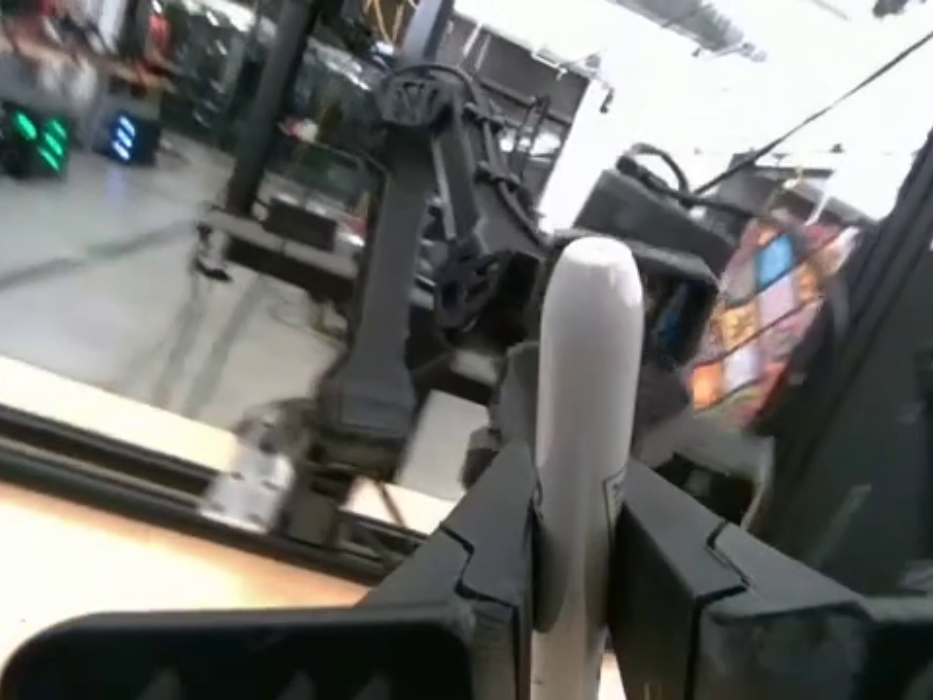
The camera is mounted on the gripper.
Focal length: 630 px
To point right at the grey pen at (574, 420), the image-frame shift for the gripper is up.
